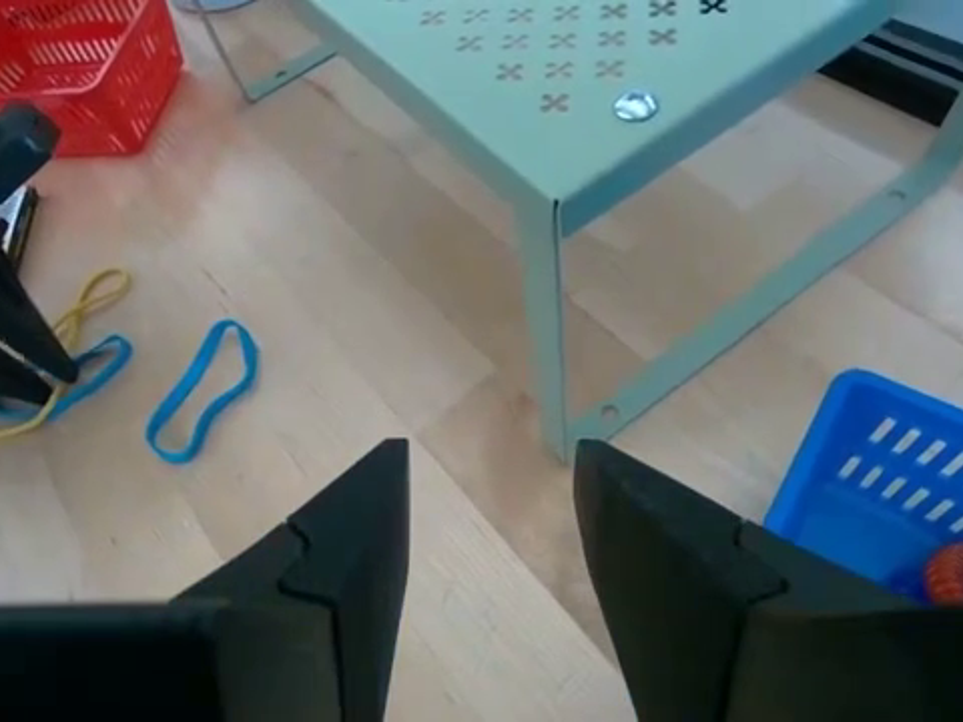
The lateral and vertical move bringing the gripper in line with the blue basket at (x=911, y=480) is 14.3 centimetres to the right and 5.5 centimetres down.
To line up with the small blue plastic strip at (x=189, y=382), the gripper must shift left.
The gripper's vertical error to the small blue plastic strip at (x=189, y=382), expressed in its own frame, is 6.2 centimetres down.
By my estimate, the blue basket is 20.9 centimetres from the camera.
